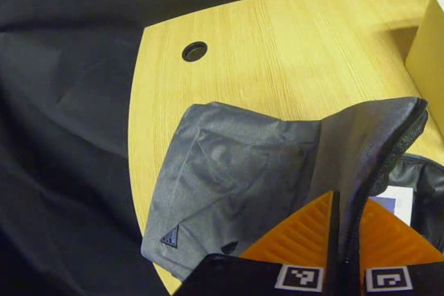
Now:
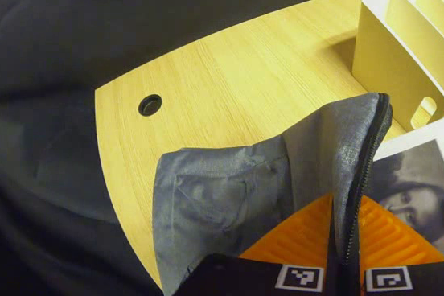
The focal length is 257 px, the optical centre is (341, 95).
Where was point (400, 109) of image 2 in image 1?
[441, 117]
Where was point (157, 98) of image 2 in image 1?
[203, 46]
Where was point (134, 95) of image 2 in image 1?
[182, 39]
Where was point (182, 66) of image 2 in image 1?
[236, 20]
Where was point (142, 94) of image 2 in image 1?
[190, 39]
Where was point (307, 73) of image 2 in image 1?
[359, 52]
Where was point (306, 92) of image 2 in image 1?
[352, 71]
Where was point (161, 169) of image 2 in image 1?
[186, 118]
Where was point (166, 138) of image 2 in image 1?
[201, 87]
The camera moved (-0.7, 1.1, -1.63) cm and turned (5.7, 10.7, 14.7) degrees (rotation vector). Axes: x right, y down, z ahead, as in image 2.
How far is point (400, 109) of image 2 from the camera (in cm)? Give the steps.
In image 1: (441, 117)
Lens distortion: too large to triangulate
Estimated depth ≈ 42.0 cm
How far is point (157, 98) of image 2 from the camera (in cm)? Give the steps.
In image 1: (203, 46)
Lens distortion: too large to triangulate
Estimated depth ≈ 41.0 cm
